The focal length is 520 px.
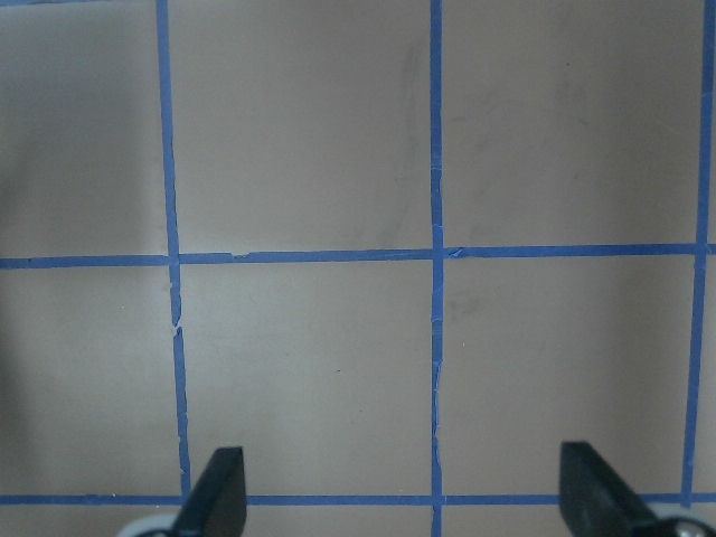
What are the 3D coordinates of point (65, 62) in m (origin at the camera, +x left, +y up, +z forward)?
(0.265, 0.188, 0.466)

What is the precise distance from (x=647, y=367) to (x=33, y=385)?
0.58 meters

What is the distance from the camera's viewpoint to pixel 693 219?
0.46m

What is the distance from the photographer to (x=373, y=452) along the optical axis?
0.49 metres

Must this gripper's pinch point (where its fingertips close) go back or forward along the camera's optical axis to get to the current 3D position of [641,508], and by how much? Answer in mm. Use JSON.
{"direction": "back", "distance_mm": 49}

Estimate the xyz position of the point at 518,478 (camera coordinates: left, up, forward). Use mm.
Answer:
(-151, -197, 492)

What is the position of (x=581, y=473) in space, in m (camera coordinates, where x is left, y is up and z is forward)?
(-0.056, -0.052, 0.131)

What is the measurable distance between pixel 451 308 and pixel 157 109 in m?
0.32

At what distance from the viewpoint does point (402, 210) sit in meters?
0.47

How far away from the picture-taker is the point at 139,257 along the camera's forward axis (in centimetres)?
48.2

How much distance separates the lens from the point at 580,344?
47.8cm

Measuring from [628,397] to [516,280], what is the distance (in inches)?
6.01

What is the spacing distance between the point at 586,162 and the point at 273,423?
374 mm

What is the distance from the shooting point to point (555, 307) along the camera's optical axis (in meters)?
0.47

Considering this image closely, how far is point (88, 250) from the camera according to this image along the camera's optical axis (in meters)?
0.48

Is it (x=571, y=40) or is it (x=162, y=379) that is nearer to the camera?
(x=571, y=40)

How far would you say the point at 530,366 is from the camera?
18.95 inches

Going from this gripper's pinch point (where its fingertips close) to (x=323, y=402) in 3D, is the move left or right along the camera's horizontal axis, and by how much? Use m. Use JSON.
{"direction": "left", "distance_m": 0.046}

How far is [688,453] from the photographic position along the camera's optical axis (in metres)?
0.48

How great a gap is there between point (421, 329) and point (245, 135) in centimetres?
23.8

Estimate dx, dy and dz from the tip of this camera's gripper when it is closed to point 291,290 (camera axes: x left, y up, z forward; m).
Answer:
(0.075, 0.039, 0.321)

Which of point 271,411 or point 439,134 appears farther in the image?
point 271,411

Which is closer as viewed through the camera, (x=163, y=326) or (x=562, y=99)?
(x=562, y=99)

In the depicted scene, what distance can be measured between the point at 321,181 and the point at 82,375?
0.29 metres

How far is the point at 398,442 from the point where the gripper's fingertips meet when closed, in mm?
349
